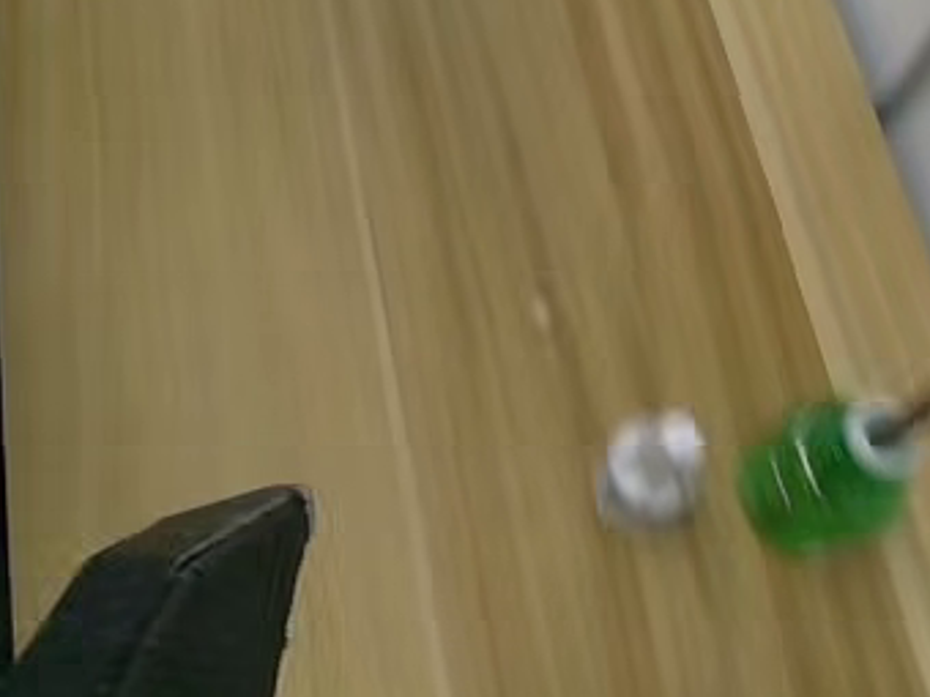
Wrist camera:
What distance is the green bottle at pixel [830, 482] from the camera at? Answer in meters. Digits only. 0.290
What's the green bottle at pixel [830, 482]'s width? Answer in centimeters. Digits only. 4.9
